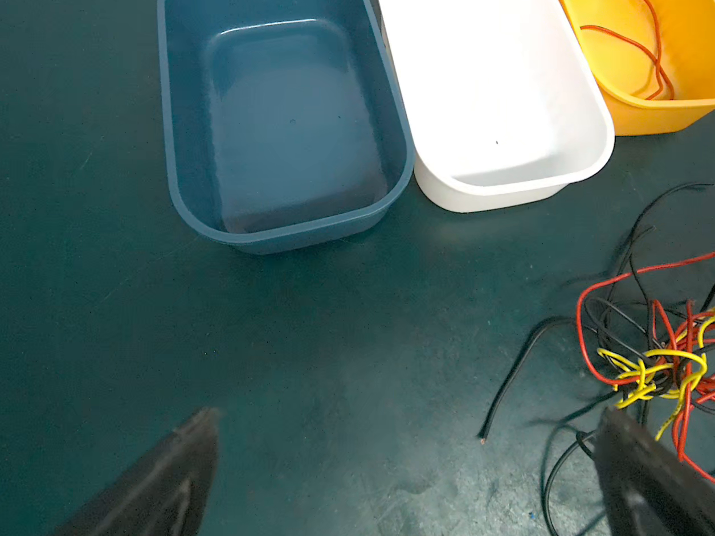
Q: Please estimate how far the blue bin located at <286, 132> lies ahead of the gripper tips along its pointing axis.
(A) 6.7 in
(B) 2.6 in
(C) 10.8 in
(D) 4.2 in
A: C
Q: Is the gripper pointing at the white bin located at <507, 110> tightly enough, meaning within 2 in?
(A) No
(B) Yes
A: A
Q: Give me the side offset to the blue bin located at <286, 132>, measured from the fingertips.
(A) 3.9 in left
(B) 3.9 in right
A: A
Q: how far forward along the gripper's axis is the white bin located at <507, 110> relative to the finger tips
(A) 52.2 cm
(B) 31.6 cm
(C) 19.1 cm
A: B
